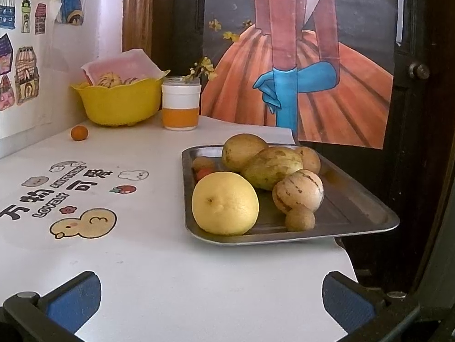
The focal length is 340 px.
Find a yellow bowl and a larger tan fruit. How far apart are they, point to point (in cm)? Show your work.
Yellow bowl: pixel (124, 104), depth ≈ 65.7 cm
Larger tan fruit: pixel (224, 199), depth ≈ 26.3 cm
Offset across the image ≈ 25.8 cm
Depth offset = 65.7 − 26.3 = 39.4 cm
Straight-line distance = √(offset across the image² + depth offset²) = √(25.8² + 39.4²) = 47.1 cm
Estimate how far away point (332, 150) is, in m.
1.03
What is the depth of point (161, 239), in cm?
29.1
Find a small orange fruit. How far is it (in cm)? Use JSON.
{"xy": [79, 133], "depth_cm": 59.6}
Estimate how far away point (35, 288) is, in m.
0.21
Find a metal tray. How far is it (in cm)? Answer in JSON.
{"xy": [348, 210], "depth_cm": 34.5}
